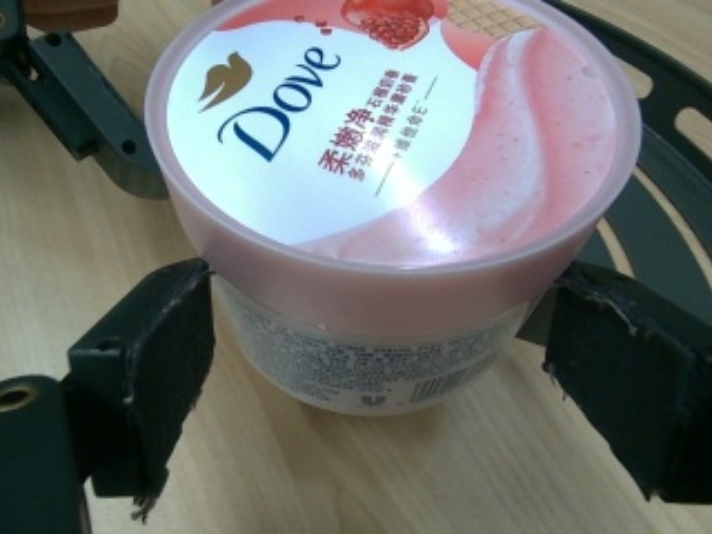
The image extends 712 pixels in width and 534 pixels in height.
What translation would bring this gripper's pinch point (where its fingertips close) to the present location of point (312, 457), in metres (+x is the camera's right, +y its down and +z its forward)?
(-0.018, 0.058, 0.050)

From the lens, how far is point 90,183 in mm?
225

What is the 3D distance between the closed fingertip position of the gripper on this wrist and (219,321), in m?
0.096

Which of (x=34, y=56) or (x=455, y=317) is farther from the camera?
(x=34, y=56)

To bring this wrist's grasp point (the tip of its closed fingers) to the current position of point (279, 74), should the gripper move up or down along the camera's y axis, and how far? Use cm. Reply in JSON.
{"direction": "up", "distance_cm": 4.1}

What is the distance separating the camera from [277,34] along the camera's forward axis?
0.296 feet

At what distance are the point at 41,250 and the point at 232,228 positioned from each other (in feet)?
0.581

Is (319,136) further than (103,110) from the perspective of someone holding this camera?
No

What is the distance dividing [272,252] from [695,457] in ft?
0.212

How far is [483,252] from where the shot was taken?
0.066 metres

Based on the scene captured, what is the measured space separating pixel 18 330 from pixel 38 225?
5.3cm

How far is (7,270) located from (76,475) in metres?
0.188

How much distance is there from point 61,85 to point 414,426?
0.542ft

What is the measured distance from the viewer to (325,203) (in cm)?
7.1

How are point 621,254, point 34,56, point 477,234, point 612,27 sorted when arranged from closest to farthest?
point 477,234 → point 34,56 → point 621,254 → point 612,27

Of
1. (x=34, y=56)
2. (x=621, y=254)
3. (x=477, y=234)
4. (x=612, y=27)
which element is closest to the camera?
(x=477, y=234)

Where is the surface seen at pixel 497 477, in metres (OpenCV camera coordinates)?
(0.047, 0.071, 0.165)

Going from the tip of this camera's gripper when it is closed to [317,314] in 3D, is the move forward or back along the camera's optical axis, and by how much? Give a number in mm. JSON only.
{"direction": "back", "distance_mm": 38}

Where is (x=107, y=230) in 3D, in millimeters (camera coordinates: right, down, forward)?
(-110, -16, 209)

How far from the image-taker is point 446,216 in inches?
2.75

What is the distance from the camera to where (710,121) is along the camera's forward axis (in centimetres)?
25.0

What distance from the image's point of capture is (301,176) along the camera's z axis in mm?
73

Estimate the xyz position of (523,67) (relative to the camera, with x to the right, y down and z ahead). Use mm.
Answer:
(29, -35, 86)

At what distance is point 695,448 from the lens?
68 millimetres

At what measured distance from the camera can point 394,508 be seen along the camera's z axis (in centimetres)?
15.6
